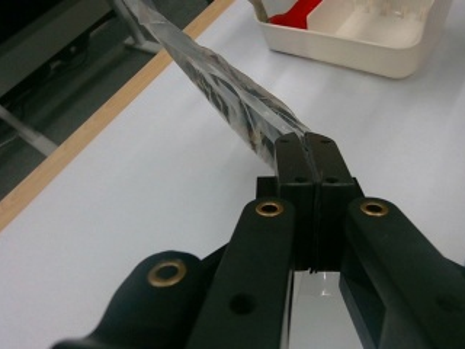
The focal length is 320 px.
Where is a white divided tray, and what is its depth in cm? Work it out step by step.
Pixel: (349, 22)
Opposite edges: (265, 39), (438, 39)
Apparent size = 438 - 265 = 173 px
True size ≈ 22.0 cm
Depth = focal length × true size / apparent size = 320 × 22.0 / 173 = 40.7 cm
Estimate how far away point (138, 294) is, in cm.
5.6
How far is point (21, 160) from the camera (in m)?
1.499
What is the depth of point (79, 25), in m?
1.555
